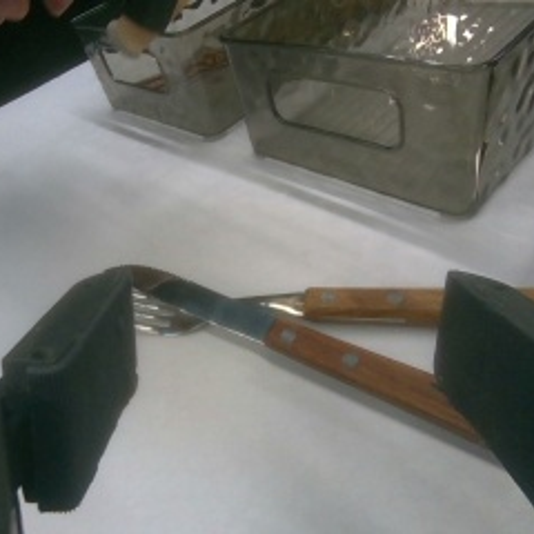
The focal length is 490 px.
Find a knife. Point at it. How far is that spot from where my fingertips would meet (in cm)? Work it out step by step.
Where the fingertips would meet: at (280, 295), depth ~ 11.2 cm
Knife: at (401, 383), depth ~ 16.9 cm
Ahead = object depth - fingertip depth = 16.9 - 11.2 = 5.7 cm
Right of the fingertips ~ 4.7 cm
Down from the fingertips ~ 3.4 cm
Total distance = sqrt(ahead**2 + right**2 + down**2) = sqrt(5.7**2 + 4.7**2 + 3.4**2) = 8.1 cm
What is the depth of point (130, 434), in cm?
19.3
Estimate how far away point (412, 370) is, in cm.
17.1
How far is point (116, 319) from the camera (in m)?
0.086
